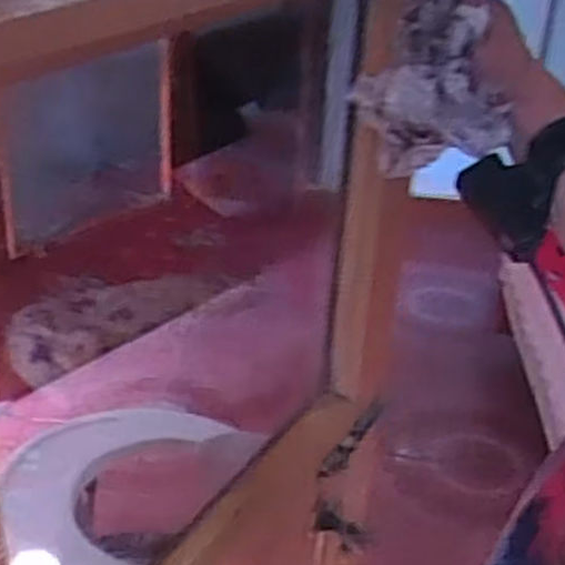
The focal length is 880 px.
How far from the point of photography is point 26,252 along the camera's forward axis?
2.147 meters

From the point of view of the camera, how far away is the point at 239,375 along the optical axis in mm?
1787

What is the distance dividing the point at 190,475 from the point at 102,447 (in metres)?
0.571

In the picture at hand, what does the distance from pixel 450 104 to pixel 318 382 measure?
1.251 m

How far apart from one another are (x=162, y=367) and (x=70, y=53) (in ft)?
5.855

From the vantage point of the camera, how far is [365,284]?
2.301ft

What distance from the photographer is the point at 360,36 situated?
63.8cm

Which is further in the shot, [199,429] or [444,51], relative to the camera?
[199,429]

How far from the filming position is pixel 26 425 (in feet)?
7.368

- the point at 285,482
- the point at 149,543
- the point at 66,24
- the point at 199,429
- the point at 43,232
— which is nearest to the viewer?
the point at 66,24

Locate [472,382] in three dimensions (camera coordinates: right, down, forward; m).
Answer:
(0.508, 0.268, 2.384)

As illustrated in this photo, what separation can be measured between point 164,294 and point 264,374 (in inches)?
10.32

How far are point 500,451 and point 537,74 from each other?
5.828 ft

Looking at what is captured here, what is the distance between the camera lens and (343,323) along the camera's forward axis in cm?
73.1

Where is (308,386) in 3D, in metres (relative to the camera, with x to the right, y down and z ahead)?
(0.053, 0.218, 1.838)

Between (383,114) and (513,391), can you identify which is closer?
(383,114)

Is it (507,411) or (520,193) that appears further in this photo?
(507,411)

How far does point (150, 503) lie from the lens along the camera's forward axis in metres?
1.912

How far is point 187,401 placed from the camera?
2.059m

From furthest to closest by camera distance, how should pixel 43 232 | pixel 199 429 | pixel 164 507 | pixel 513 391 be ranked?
pixel 513 391 → pixel 43 232 → pixel 164 507 → pixel 199 429

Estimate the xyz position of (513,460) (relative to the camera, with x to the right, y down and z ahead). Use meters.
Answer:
(0.573, 0.442, 2.210)

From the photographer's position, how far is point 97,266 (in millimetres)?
2288

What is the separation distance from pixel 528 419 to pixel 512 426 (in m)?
0.086
